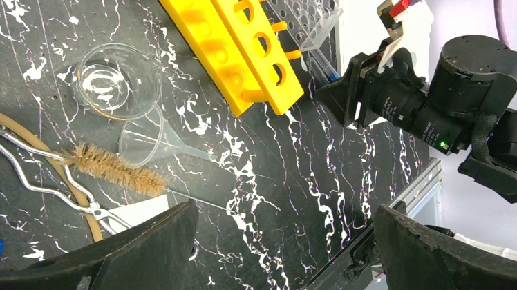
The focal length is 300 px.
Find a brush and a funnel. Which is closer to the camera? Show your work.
Brush: at (88, 158), depth ≈ 25.9 cm
Funnel: at (145, 132), depth ≈ 30.3 cm
Comparison: 25.9 < 30.3
Closer: brush
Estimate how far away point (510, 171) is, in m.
0.283
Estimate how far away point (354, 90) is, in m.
0.359
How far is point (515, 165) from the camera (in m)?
0.284
